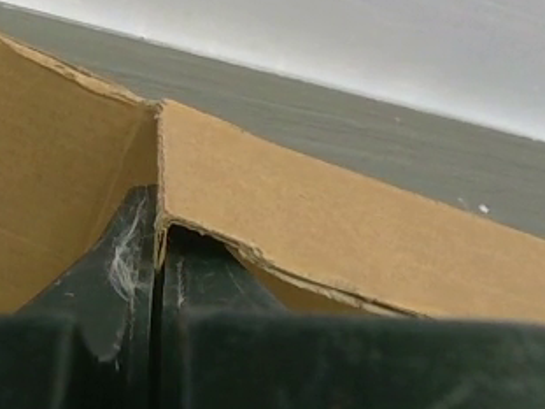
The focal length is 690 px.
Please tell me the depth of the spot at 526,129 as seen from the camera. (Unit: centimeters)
It's roughly 66.6 centimeters from the lens.

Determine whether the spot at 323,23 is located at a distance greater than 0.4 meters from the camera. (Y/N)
Y

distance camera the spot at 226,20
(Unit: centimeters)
Roughly 53.2 centimeters from the viewpoint.

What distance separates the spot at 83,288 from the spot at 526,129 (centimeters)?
It's about 63.3 centimeters.

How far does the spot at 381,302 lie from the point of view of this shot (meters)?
0.112 meters or so.

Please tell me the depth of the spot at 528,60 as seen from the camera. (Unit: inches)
Somewhere near 24.5 inches.

